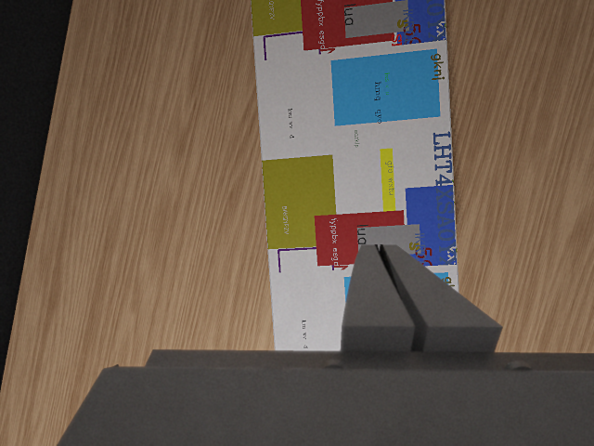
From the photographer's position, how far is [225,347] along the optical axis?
0.264m

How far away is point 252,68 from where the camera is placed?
0.828 ft

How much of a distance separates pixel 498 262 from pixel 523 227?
0.028 m

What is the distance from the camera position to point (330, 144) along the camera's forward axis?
198 millimetres

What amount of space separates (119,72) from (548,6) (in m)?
0.296

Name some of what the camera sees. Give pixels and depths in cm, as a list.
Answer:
- box (350, 150): 19.7 cm

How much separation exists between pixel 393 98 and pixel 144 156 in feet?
0.591

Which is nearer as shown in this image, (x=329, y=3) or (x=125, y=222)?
(x=329, y=3)

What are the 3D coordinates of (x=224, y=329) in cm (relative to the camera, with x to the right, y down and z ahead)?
(-5.4, 7.8, 26.4)

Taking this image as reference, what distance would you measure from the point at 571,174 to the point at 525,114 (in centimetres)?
4.9

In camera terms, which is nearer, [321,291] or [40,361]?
[321,291]

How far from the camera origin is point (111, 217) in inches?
10.59

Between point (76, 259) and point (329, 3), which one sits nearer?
point (329, 3)

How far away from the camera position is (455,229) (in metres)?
0.193

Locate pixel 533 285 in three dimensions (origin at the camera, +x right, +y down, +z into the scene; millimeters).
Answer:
(158, 42, 239)

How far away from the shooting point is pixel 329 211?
199 mm

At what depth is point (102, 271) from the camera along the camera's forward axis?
0.892 ft

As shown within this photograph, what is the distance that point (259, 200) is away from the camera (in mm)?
256
